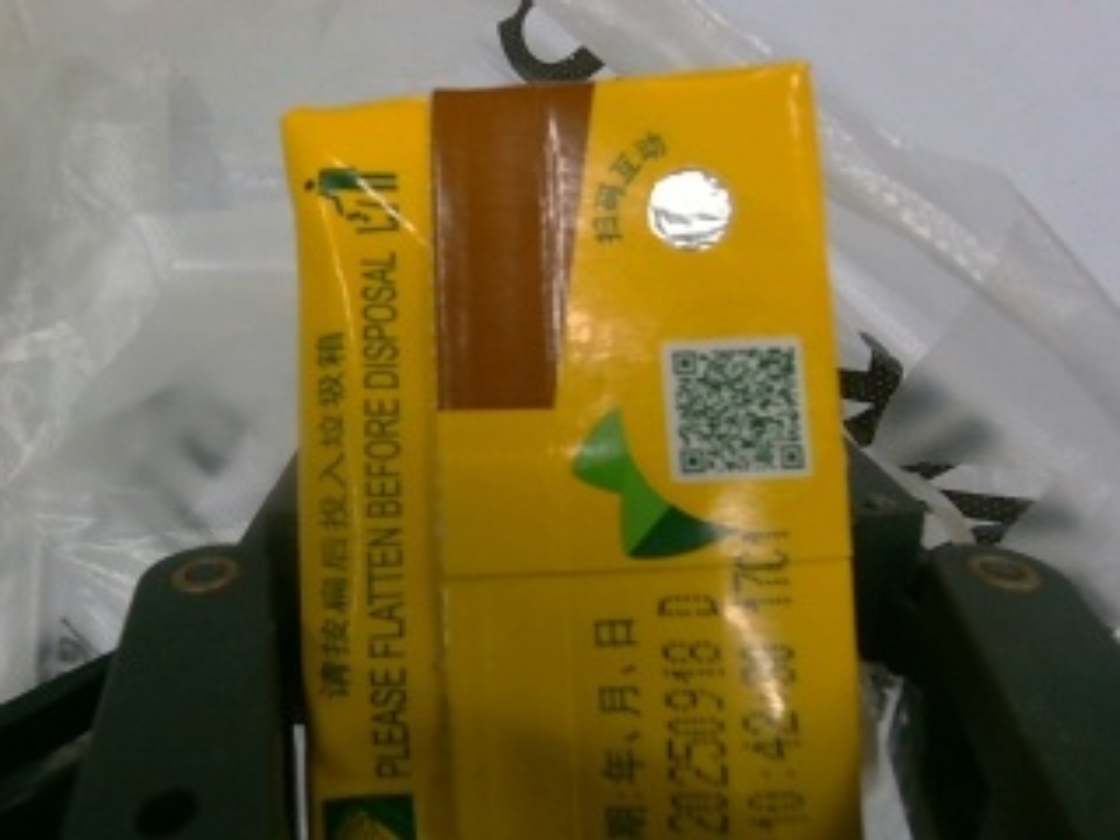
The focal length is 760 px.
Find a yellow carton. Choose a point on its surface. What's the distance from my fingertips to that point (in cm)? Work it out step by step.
Where the fingertips would meet: pixel (576, 463), depth ~ 11.2 cm
Yellow carton: pixel (575, 586), depth ~ 5.3 cm
Ahead = object depth - fingertip depth = 5.3 - 11.2 = -5.9 cm
Right of the fingertips ~ -0.5 cm
Down from the fingertips ~ 0.5 cm
Total distance = sqrt(ahead**2 + right**2 + down**2) = sqrt((-5.9)**2 + (-0.5)**2 + 0.5**2) = 5.9 cm
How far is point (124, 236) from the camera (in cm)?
14.1
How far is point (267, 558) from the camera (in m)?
0.075
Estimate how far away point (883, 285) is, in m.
0.156
